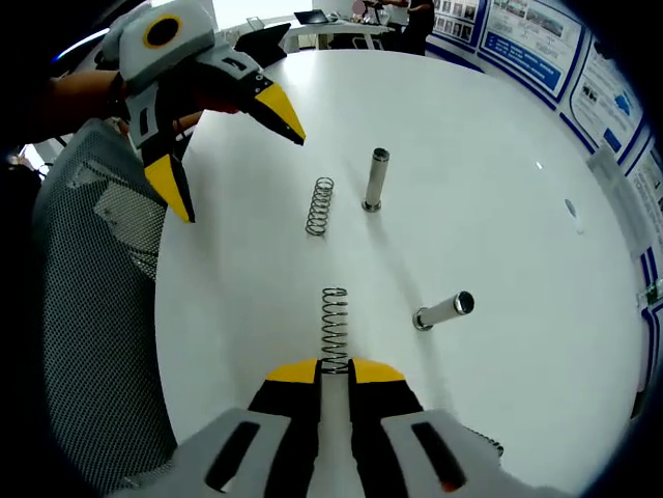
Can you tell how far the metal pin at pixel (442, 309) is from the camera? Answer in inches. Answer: 4.1 inches
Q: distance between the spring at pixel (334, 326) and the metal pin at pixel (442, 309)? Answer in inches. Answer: 2.9 inches
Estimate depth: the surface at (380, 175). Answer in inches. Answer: 5.7 inches
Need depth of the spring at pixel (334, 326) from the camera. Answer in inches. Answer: 5.6 inches
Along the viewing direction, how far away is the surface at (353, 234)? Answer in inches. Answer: 6.8 inches
